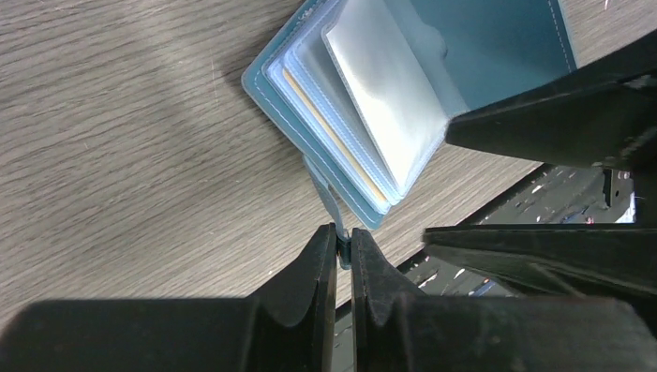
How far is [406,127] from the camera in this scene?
195 millimetres

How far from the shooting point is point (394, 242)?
0.248 meters

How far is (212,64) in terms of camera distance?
0.168 meters

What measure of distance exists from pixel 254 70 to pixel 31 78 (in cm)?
7.4

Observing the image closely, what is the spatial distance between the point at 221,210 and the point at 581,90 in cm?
15.0

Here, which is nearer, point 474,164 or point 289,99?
point 289,99

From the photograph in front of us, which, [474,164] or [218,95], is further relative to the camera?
[474,164]

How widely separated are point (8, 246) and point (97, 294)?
3.6 cm

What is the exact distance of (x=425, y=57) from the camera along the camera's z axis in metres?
0.198

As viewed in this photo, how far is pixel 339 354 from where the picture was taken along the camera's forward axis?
25.0 cm

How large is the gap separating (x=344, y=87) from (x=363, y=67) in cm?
1.1

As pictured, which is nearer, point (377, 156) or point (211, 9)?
point (211, 9)

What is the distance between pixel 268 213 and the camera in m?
0.200

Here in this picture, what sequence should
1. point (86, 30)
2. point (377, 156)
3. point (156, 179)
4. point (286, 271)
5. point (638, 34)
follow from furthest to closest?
point (638, 34) > point (377, 156) > point (156, 179) > point (86, 30) > point (286, 271)

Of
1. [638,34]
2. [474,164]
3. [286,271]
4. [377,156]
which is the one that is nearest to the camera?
[286,271]

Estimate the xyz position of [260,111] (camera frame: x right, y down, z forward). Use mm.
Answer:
(-30, -33, 183)

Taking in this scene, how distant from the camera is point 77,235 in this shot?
16.1 cm

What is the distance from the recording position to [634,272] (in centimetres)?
9.5

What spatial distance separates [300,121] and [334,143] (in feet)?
0.063

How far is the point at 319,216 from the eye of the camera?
0.215 meters

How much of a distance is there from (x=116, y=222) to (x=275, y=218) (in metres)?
0.069

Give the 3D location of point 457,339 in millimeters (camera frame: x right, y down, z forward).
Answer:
(10, 12, 31)

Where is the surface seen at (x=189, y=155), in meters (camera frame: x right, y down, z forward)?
(-0.058, -0.013, 0.173)
